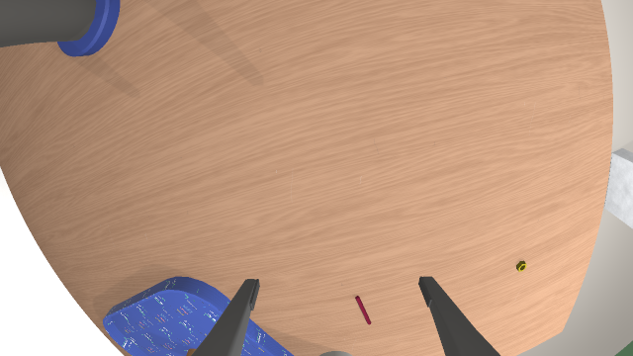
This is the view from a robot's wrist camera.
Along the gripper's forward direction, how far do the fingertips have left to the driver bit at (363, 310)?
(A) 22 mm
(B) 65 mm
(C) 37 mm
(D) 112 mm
(D) 112 mm

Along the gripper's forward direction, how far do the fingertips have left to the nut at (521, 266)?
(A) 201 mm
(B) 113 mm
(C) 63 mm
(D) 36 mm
(B) 113 mm

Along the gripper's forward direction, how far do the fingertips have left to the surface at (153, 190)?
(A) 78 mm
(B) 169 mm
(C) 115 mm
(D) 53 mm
(C) 115 mm

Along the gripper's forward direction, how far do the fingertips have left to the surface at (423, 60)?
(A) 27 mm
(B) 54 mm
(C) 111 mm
(C) 111 mm

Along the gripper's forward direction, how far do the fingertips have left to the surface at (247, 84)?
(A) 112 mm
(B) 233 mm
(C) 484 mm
(A) 112 mm

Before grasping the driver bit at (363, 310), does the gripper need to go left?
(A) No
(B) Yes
(A) No

